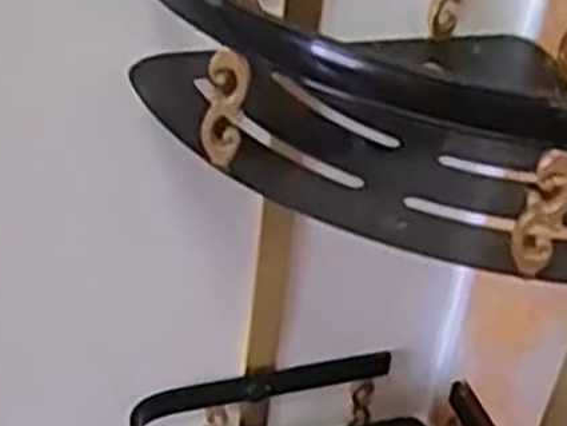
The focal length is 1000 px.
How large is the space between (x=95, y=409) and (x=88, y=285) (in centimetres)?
9.5

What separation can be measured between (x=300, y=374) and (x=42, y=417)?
19.4cm

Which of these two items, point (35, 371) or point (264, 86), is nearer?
point (264, 86)

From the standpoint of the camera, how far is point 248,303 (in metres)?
0.642

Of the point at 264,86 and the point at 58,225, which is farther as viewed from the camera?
the point at 58,225

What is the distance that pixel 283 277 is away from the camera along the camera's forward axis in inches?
24.81

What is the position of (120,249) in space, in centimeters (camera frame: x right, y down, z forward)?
(-10.5, 2.4, 64.5)

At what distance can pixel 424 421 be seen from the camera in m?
0.717

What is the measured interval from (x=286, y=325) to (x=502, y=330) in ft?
0.449

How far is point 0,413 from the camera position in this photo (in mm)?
720

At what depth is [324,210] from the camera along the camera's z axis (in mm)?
394

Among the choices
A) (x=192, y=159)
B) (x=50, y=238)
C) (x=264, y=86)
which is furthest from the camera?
(x=50, y=238)

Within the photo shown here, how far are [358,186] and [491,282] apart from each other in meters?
0.240

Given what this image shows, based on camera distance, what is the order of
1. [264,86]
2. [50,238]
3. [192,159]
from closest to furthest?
[264,86]
[192,159]
[50,238]

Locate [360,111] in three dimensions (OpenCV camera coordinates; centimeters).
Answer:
(3.3, -4.3, 43.2)

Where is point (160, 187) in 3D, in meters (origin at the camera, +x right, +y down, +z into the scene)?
(-0.075, -0.015, 0.614)

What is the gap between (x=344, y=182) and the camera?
1.348ft

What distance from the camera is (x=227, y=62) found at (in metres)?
0.386

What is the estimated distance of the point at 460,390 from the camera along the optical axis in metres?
0.654

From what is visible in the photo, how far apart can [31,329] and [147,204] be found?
0.460 ft

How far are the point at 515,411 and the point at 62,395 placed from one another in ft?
1.022

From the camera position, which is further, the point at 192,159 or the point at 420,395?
the point at 420,395

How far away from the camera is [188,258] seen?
0.631m
